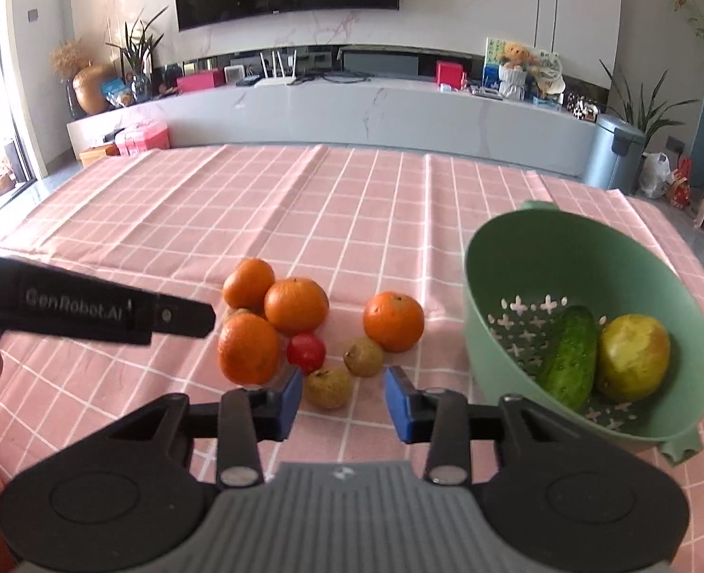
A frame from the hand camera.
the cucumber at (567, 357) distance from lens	16.8 cm
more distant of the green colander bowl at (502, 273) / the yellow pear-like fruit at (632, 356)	The green colander bowl
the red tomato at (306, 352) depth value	22.5 cm
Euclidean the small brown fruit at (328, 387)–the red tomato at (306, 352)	3.0 cm
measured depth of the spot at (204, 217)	39.0 cm
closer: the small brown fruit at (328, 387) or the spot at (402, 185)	The small brown fruit at (328, 387)
